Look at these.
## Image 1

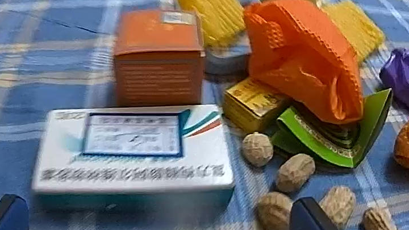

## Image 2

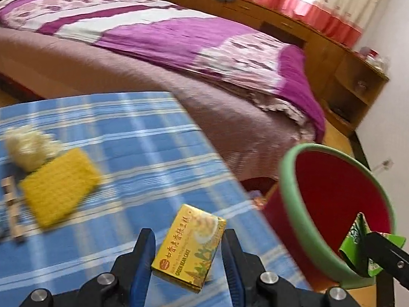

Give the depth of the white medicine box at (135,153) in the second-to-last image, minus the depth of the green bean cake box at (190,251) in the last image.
4.8 centimeters.
